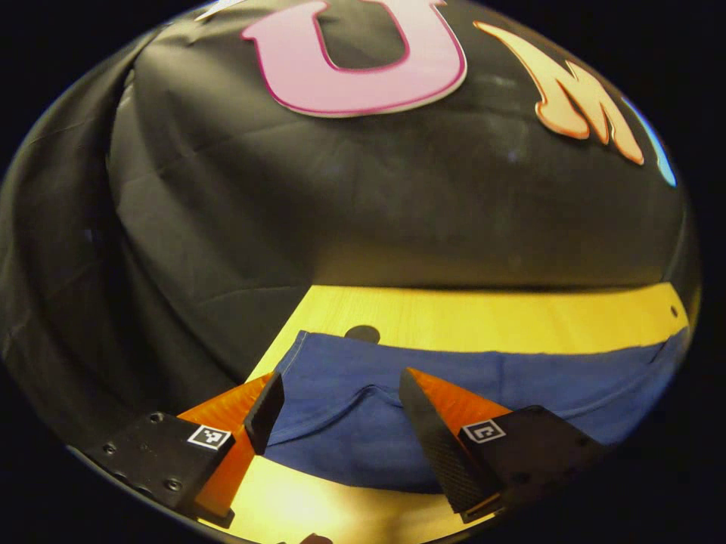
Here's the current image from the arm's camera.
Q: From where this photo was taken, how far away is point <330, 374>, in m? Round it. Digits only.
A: 0.39
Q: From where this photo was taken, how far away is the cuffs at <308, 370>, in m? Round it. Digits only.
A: 0.40
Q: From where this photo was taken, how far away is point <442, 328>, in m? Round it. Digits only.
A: 0.48
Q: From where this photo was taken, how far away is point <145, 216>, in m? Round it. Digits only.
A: 0.52
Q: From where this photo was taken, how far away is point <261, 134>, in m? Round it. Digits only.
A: 0.40
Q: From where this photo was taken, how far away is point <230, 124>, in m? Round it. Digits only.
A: 0.38
